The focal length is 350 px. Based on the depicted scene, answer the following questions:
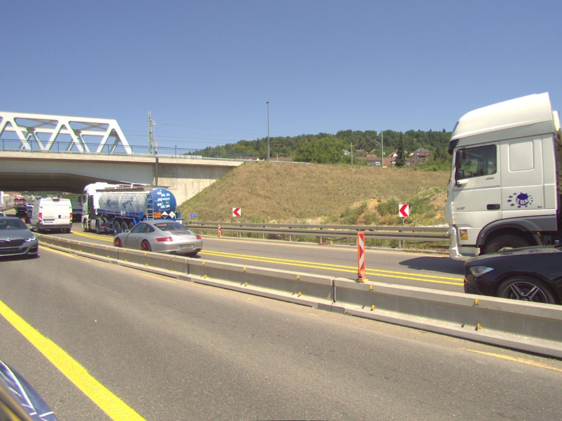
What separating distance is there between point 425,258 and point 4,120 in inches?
2498

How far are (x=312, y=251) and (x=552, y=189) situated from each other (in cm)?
857

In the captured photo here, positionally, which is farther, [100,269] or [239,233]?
[239,233]

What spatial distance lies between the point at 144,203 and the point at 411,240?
14559 mm

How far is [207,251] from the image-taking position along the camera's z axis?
1145 centimetres

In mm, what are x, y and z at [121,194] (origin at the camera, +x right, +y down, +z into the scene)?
(-10565, -1021, 23677)

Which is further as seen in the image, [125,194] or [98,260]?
[125,194]

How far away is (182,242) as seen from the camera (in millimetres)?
10819

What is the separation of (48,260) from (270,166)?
33.7 m

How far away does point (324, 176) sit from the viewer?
148 feet

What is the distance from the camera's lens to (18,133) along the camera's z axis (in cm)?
5387

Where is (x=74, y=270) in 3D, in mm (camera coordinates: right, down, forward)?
(-5781, 1628, 10091)

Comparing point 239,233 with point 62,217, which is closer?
point 239,233

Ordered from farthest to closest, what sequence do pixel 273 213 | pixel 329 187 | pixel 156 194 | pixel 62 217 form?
1. pixel 329 187
2. pixel 273 213
3. pixel 62 217
4. pixel 156 194

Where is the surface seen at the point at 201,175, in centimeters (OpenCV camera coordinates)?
(-1019, -435, 4581)

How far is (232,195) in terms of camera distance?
3686 centimetres

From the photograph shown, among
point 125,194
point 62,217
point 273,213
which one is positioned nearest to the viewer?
point 125,194

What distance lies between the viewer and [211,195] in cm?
3947

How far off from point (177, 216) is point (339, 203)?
2256cm

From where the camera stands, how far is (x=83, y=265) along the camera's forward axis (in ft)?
36.0

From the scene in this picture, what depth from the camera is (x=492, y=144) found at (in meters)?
7.58

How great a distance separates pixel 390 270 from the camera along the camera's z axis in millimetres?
9033

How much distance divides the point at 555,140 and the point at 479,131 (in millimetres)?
1468
